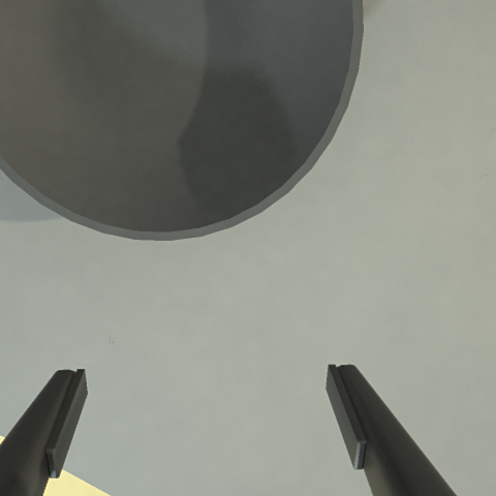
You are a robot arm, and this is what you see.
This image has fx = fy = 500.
Query: If you want to line up with the bowl at [152, 102], is it a left or a right move?
Result: I'd say left.
Query: Tell me which way, left or right, the TCP should go for the surface at [422, 18].
Result: Right for the surface at [422, 18].
Query: Would the jaws have to travel up or down in the wrist-cam image to be aimed directly at the bowl at [152, 102]?
Result: Shift up, then it points at the bowl at [152, 102].
Query: Tell me whether the jaws would still fall short of the bowl at [152, 102] once pushed 170 mm along their axis. Yes or no?
Result: no
Query: The surface at [422, 18]: how far in front of the fingers, along the direction the hand points? Roughly is fine.
Result: Roughly 80 mm ahead of the tips.
